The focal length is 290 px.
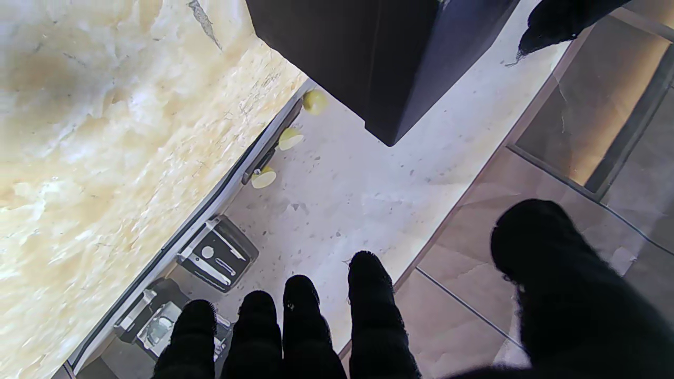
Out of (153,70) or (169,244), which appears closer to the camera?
(153,70)

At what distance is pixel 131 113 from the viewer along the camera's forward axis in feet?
0.73

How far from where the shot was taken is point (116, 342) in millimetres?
437

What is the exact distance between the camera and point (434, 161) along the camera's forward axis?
45.0cm

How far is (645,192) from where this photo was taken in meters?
0.41

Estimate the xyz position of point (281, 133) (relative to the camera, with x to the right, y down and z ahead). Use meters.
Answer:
(-0.073, -0.096, 0.498)

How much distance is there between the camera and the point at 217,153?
15.39 inches

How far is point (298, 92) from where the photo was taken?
0.48 metres

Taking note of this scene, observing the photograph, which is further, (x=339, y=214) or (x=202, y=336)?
(x=339, y=214)

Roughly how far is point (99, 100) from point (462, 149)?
448 millimetres

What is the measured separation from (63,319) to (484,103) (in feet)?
2.14

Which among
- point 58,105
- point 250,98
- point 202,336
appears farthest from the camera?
point 250,98

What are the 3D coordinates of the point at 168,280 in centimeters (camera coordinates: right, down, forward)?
(-25.6, 15.1, 47.1)

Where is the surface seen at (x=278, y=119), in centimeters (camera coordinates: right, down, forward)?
(-7.8, -11.9, 49.1)

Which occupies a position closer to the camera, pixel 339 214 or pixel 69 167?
pixel 69 167

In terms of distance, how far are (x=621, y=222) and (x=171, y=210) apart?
64.3cm

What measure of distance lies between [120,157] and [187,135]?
0.239 ft

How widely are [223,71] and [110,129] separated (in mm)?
115

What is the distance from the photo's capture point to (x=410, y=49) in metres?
0.15

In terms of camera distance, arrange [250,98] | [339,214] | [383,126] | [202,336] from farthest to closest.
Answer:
[339,214], [250,98], [383,126], [202,336]

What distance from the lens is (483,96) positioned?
459mm

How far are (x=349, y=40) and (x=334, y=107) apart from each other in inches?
12.29

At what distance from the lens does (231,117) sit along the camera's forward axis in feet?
1.17
